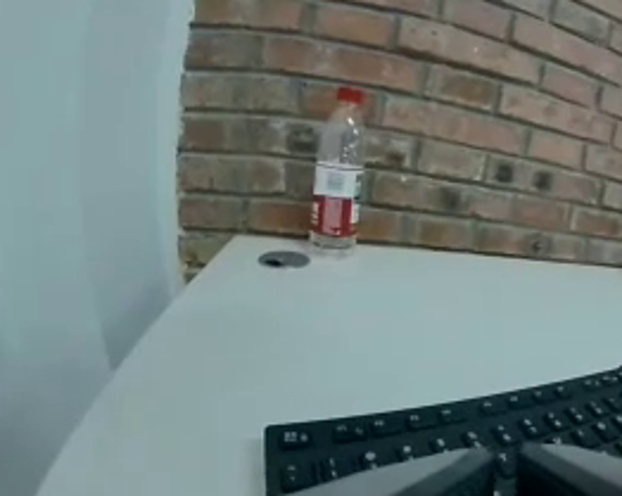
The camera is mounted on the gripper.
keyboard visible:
True.
